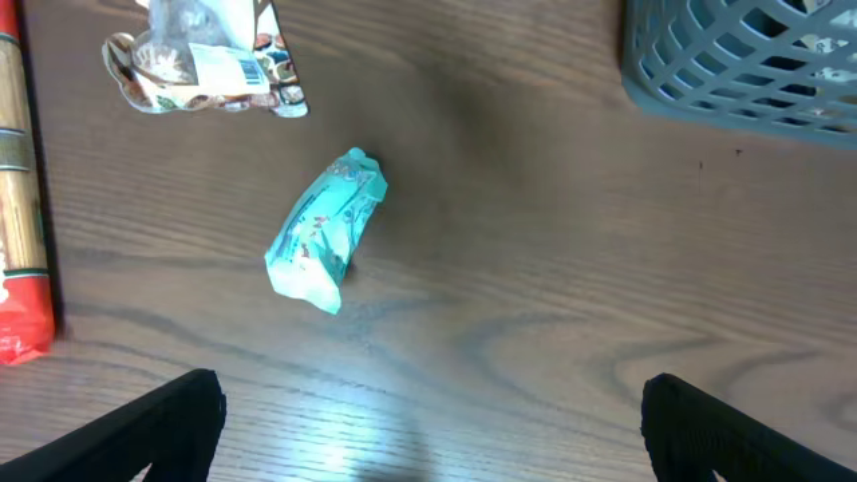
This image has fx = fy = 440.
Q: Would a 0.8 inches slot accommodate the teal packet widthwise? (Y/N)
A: N
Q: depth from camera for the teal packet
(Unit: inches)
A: about 11 inches
